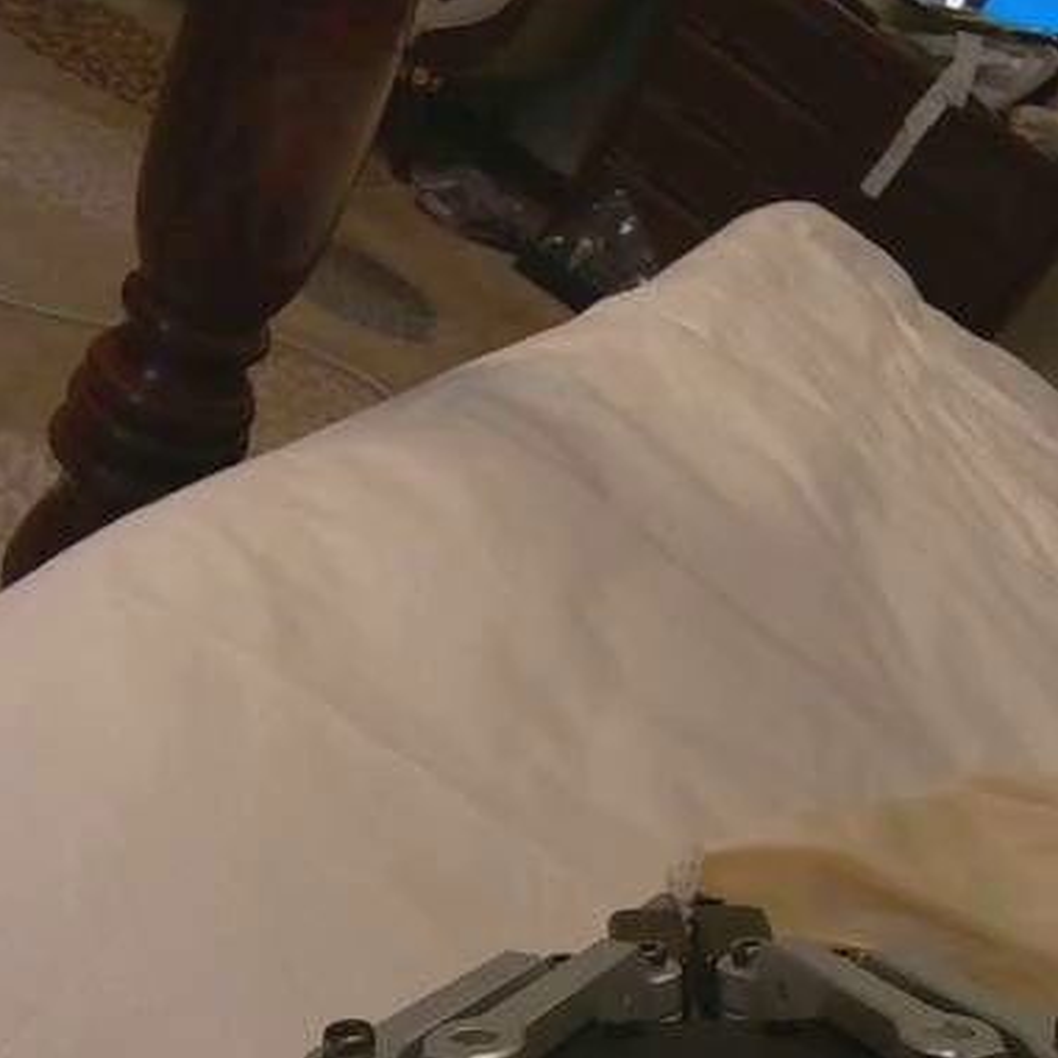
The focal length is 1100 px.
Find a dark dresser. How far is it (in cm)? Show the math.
Position in the image: (772, 96)
Edges: (642, 71), (1043, 272)
Size in pixels = sqrt((1043 - 642)^2 + (272 - 71)^2) = 449 px
Physical size ≈ 114.4 cm
Depth = focal length * physical size / size in pixels = 1100 * 114.4 / 449 = 280.3 cm
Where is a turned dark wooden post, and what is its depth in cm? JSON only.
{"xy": [277, 82], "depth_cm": 50.2}
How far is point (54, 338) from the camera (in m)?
1.47
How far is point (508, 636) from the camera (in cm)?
33.3
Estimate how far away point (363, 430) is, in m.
0.41
